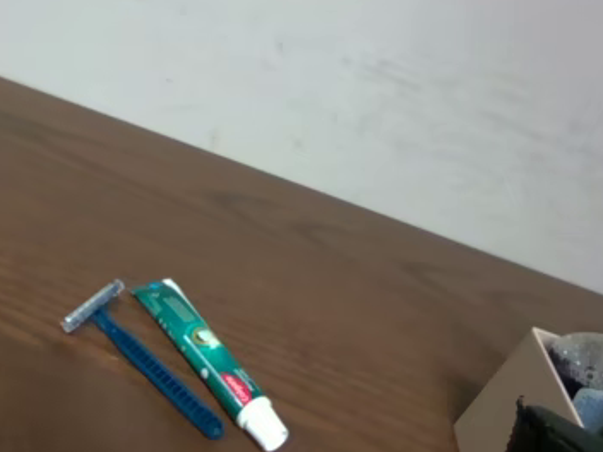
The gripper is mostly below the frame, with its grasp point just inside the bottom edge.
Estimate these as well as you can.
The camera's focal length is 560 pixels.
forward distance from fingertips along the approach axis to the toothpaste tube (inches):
7.1
